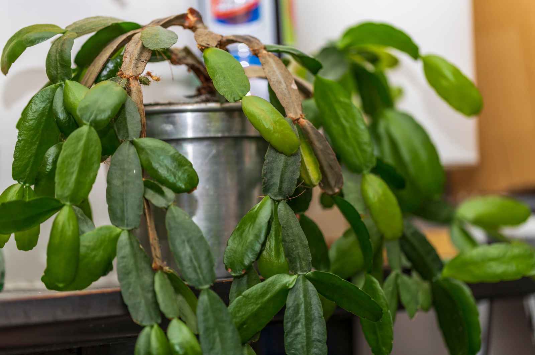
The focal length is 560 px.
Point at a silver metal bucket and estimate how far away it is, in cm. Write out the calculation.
Pixel: (214, 168)
Edge pixels: (206, 104), (219, 278)
Apparent size = √((219 − 206)² + (278 − 104)²) = 174 px
Real size ≈ 13.0 cm
Distance = focal length × real size ÷ apparent size = 560 × 13.0 ÷ 174 = 41.8 cm
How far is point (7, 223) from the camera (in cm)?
31.7
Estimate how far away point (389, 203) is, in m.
0.41
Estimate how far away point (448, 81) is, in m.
0.49
